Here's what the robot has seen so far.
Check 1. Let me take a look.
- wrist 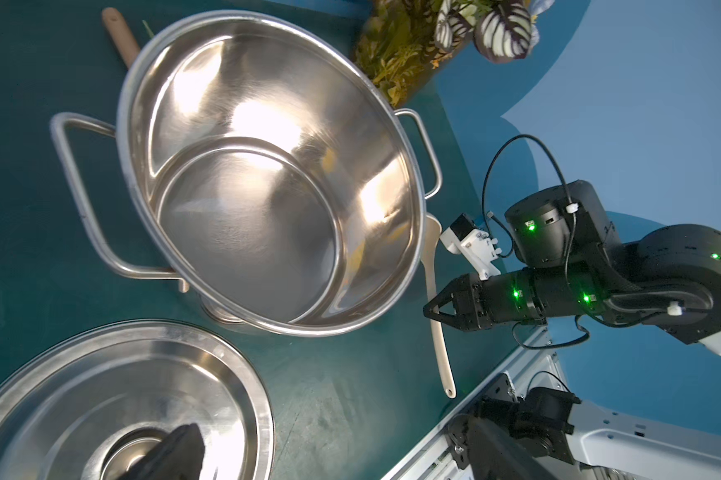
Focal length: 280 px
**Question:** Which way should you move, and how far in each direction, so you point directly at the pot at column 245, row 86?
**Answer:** Left 93 millimeters, up 106 millimeters

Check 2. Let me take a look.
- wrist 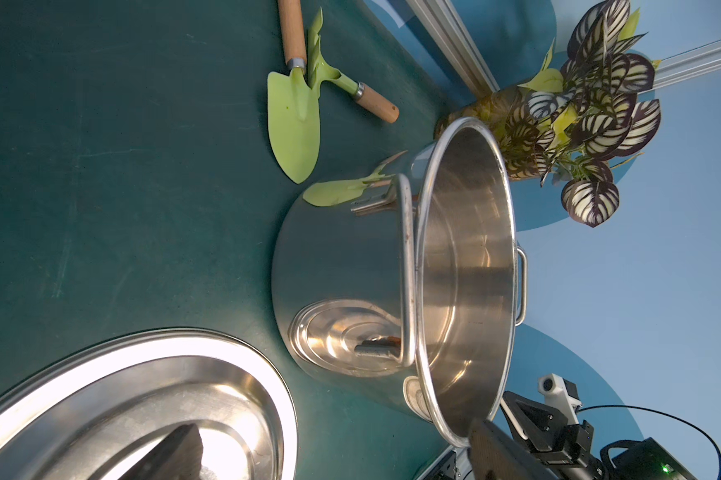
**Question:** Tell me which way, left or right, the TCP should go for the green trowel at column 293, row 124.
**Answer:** Left

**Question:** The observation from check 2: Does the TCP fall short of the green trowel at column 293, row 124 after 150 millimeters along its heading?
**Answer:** Yes

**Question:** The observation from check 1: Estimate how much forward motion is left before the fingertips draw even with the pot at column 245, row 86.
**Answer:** 262 millimeters

